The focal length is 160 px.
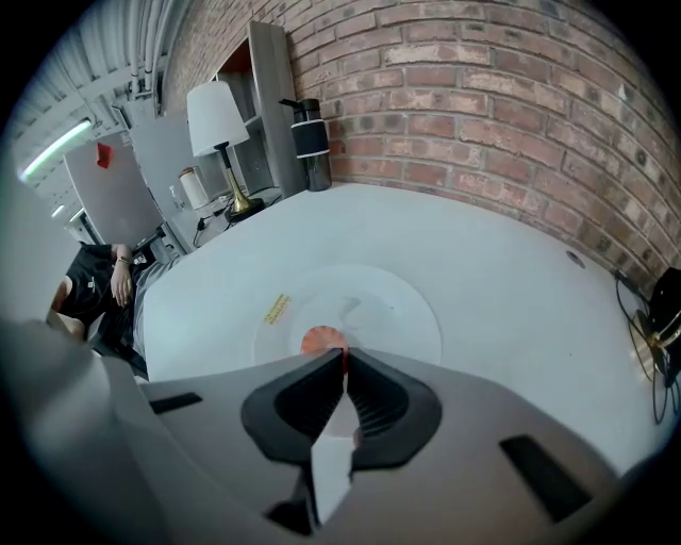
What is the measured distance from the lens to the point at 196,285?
0.191 meters

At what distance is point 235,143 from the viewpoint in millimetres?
320

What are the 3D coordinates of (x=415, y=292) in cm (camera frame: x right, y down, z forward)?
(6.4, 2.0, 13.9)

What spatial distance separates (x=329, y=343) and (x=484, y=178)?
0.438 metres

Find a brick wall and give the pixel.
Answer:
[479, 95]

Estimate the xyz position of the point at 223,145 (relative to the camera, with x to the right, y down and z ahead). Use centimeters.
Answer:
(-31.8, -33.0, 30.1)

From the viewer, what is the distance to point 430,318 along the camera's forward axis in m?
0.120

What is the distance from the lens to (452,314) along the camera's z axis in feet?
0.431

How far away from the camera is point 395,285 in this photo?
0.147 metres

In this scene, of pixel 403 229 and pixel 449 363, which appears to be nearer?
pixel 449 363

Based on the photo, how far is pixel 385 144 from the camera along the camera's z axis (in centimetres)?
34.4

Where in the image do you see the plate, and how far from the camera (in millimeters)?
[389,308], 137 millimeters

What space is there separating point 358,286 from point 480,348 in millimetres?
124

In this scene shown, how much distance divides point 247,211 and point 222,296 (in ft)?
1.096

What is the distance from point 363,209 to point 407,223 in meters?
0.096

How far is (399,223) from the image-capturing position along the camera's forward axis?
259 millimetres

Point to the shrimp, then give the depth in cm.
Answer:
(322, 342), 11.8 cm

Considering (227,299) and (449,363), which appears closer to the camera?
(449,363)

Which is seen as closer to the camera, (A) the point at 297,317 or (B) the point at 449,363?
(B) the point at 449,363

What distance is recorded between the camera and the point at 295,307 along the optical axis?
14.4 cm
